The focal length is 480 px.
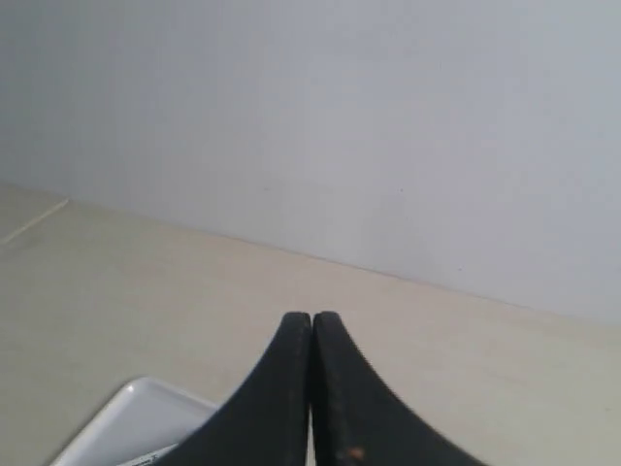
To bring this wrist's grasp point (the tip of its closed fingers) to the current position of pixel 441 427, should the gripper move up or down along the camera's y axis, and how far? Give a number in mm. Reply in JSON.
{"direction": "down", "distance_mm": 213}

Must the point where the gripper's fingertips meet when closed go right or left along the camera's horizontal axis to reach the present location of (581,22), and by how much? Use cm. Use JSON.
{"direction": "right", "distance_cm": 25.6}

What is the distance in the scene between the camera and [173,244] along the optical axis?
35.95 inches

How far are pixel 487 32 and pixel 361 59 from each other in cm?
14.8

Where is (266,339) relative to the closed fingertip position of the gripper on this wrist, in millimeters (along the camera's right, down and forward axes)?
(-64, 146, 575)

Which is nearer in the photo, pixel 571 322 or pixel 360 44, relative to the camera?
pixel 360 44

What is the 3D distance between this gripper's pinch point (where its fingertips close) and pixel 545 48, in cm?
48.1

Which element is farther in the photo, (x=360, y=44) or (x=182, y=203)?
(x=182, y=203)

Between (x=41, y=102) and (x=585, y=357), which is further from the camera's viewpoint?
(x=41, y=102)

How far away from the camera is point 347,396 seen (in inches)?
3.13

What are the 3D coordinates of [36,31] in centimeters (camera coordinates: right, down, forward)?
(-45.2, -30.5, 80.1)

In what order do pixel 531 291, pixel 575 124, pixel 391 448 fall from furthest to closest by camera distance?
pixel 531 291, pixel 575 124, pixel 391 448

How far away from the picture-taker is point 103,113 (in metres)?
0.846

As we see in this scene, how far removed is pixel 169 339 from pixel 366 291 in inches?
12.11

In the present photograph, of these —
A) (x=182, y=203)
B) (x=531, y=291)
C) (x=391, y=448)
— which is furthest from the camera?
(x=182, y=203)

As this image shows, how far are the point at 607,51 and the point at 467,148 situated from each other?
175 millimetres

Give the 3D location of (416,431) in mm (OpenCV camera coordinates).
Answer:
(16, 31, 70)

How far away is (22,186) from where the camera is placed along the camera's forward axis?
1.110m

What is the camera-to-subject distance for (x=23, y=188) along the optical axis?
111.0cm

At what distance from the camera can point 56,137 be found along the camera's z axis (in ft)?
3.096

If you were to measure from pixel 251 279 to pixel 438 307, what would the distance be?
30.5 cm

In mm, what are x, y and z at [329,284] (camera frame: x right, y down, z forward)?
(33, 113, 777)

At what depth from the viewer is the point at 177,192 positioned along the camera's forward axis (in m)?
0.888

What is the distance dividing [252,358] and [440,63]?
0.453 m

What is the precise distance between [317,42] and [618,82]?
330 mm

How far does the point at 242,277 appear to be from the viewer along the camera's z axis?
2.677ft

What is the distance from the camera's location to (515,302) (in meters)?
0.698
